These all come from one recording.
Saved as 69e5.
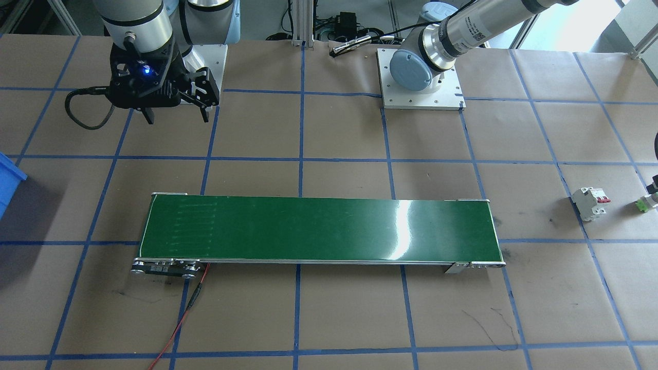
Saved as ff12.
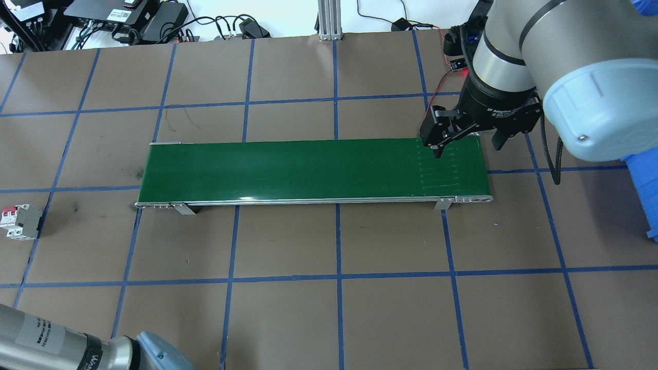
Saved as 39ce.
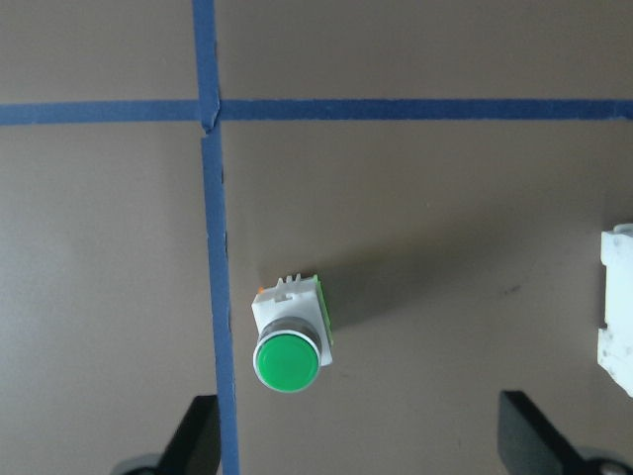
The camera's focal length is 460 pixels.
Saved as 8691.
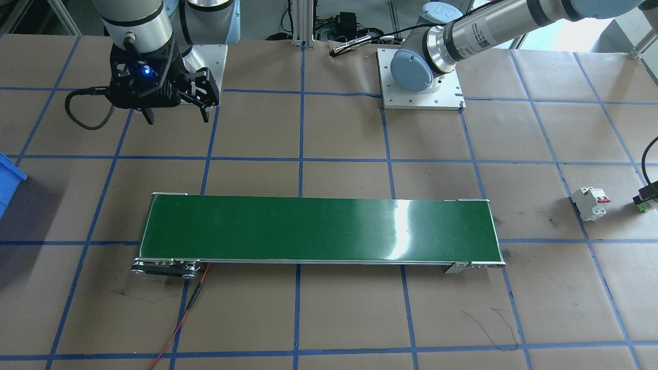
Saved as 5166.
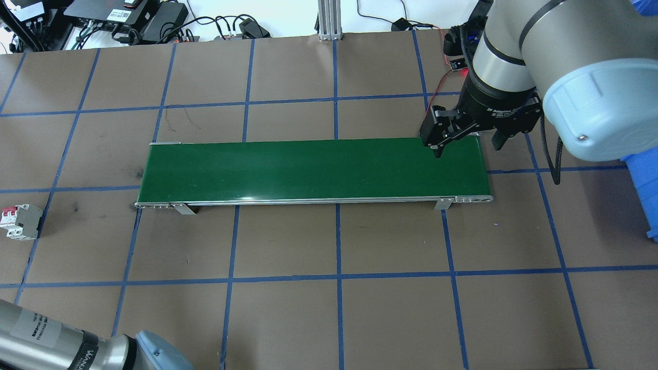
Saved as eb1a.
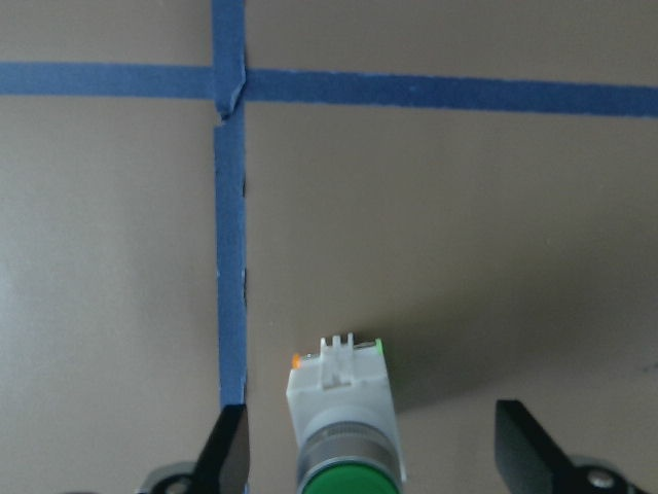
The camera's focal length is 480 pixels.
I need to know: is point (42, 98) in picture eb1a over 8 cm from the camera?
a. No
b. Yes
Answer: b
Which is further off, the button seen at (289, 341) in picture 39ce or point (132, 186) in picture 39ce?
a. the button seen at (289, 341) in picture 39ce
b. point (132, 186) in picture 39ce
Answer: b
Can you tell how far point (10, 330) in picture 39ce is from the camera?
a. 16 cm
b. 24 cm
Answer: b
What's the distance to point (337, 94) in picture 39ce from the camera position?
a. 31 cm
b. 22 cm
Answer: b
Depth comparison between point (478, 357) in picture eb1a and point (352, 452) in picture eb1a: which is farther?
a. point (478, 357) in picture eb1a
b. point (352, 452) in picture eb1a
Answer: a
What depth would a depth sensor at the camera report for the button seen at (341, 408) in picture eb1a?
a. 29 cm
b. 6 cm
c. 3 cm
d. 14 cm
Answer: d
